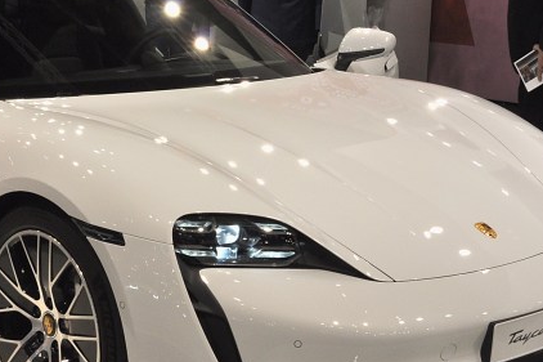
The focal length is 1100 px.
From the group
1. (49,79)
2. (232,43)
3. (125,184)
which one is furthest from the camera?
(232,43)

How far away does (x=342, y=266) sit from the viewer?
248 cm

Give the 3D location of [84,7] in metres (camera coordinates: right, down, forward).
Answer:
(-0.58, -0.54, 3.41)

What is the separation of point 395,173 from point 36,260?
0.93 metres

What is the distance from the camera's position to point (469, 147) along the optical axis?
123 inches

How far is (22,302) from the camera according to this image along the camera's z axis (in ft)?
9.23

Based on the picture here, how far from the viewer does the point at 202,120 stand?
2.92 meters

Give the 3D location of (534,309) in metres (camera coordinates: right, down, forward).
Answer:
(0.60, 0.30, 2.62)

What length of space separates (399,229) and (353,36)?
1.46 meters

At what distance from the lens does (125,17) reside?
3.47 meters

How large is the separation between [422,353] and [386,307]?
0.42 ft

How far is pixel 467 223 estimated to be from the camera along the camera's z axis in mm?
2736

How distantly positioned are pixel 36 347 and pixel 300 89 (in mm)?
1160

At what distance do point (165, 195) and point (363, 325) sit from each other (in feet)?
1.74

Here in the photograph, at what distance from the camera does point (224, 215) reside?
2.48m

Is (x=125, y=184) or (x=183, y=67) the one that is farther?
(x=183, y=67)

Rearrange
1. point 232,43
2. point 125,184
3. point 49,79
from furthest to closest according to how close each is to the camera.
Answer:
point 232,43 → point 49,79 → point 125,184

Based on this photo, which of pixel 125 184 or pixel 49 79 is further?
pixel 49 79

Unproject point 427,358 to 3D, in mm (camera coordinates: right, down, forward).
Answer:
(340, 389, 2459)

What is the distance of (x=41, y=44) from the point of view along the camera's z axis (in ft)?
10.6

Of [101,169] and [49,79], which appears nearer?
[101,169]

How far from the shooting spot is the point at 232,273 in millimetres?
2406

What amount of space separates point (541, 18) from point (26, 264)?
3.73 meters
